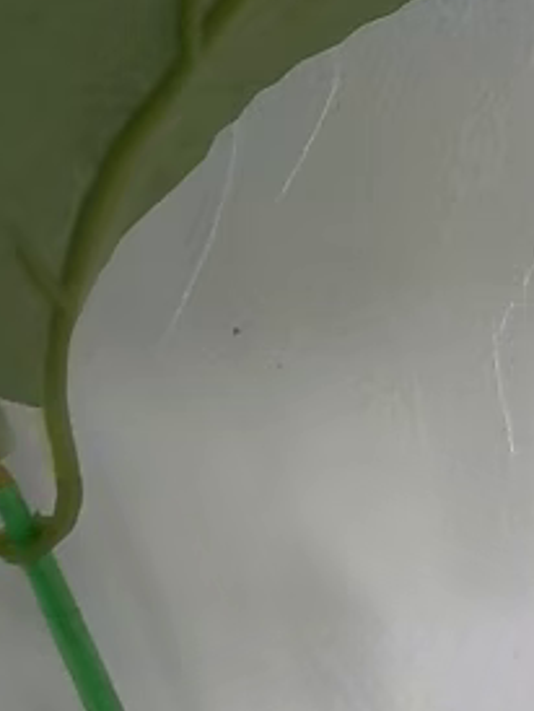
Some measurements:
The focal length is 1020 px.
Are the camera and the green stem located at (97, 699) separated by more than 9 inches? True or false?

False.

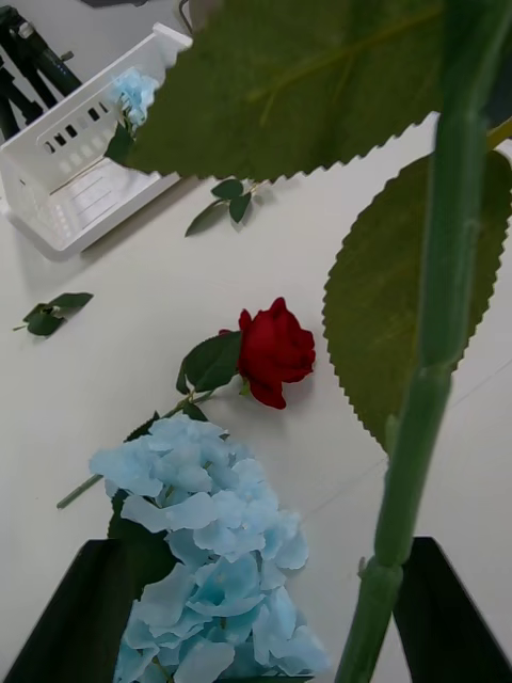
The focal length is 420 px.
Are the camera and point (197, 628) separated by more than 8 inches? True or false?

True.

